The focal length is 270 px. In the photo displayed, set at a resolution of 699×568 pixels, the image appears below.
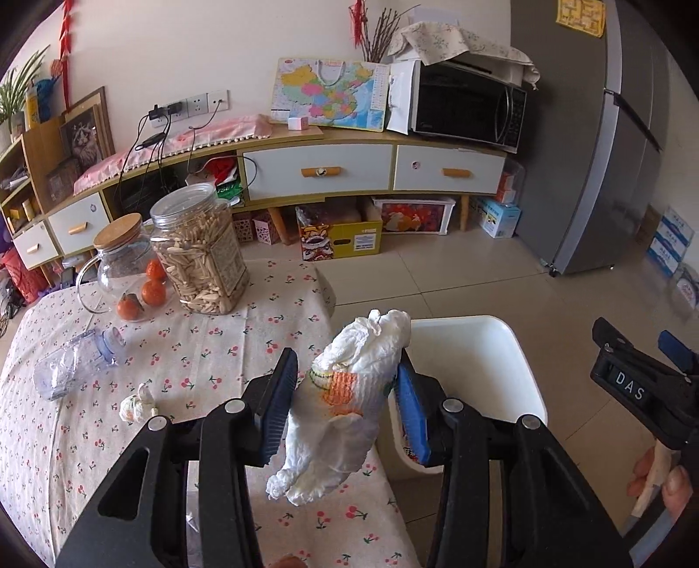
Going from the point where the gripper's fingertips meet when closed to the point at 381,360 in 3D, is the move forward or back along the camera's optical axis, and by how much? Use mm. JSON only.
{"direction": "back", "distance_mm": 29}

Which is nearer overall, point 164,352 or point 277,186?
point 164,352

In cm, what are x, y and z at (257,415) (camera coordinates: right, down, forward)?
(-2.6, 3.8, 7.1)

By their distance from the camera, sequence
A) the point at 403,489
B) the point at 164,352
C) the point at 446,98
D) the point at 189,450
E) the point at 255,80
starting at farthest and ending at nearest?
the point at 255,80 → the point at 446,98 → the point at 403,489 → the point at 164,352 → the point at 189,450

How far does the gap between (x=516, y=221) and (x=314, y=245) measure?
0.933 m

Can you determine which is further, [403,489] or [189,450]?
[403,489]

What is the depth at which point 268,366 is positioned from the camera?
0.912 ft

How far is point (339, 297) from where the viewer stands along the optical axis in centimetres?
80.9

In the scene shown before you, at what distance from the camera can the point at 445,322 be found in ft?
1.299

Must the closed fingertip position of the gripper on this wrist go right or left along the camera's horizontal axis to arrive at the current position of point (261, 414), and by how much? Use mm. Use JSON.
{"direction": "left", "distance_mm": 25}

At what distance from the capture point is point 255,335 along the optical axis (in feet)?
1.005

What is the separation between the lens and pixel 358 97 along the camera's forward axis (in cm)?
79.3

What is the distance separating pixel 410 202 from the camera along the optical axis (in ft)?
3.214

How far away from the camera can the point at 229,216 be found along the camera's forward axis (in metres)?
0.302

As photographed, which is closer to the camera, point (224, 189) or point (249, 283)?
point (249, 283)

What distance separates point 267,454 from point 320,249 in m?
0.861

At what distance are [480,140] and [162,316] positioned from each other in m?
1.025

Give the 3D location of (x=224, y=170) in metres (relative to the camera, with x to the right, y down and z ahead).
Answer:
(-0.418, -0.416, 0.809)

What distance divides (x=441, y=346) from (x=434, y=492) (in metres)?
0.315

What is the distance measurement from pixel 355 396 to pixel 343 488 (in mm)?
165

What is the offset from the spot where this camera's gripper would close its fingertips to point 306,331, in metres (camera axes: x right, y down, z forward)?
(-0.045, 0.016, 0.190)

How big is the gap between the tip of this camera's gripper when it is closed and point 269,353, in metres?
0.184

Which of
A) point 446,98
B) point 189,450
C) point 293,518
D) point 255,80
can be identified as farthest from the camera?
point 255,80

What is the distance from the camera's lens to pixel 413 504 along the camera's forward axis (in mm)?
392

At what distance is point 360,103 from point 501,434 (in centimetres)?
102.9

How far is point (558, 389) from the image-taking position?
0.546 metres

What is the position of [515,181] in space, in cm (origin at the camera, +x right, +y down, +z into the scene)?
(77.0, -48.3, 96.2)
